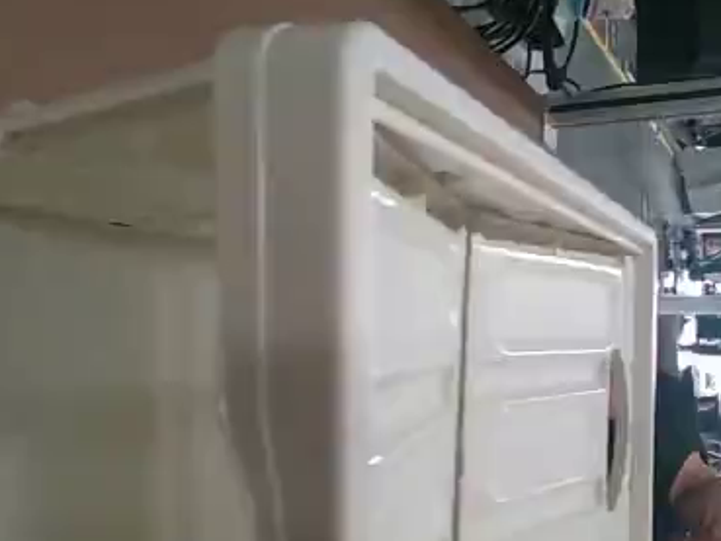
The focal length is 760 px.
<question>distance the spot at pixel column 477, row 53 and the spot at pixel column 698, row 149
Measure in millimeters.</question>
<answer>Around 6376 mm</answer>
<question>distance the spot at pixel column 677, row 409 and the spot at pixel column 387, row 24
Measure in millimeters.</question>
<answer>Around 1094 mm</answer>
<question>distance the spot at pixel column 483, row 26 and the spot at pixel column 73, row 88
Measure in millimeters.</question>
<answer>Around 573 mm</answer>
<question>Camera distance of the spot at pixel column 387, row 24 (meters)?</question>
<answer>Around 0.685 m</answer>
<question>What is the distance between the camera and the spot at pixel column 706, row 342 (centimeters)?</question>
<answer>Around 611.1 cm</answer>
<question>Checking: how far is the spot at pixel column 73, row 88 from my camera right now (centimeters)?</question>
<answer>Around 40.2 cm</answer>
